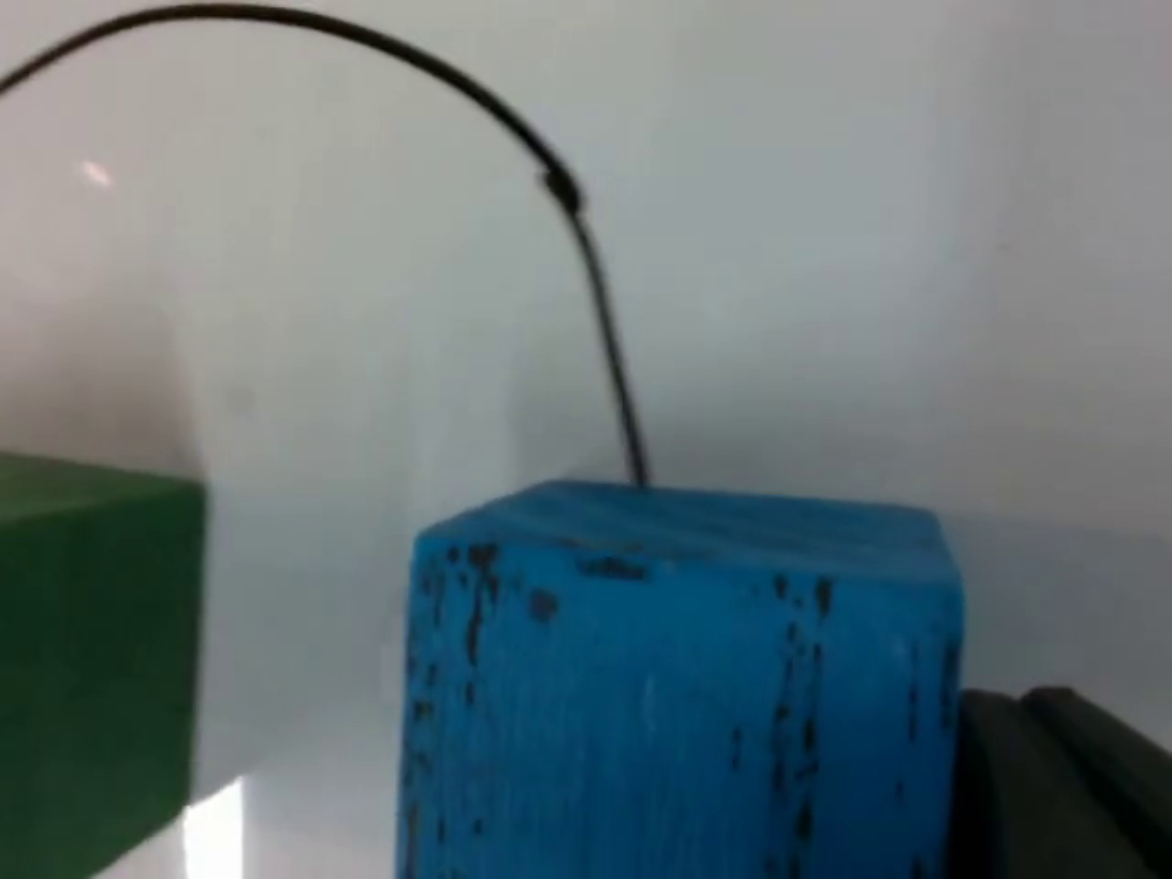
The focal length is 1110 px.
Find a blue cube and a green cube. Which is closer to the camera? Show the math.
Blue cube: at (669, 685), depth ≈ 9.6 cm
Green cube: at (99, 544), depth ≈ 14.0 cm
Depths: 9.6 < 14.0
Answer: blue cube
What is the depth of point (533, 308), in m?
0.152
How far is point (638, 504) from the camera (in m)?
0.130
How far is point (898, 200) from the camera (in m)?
0.140
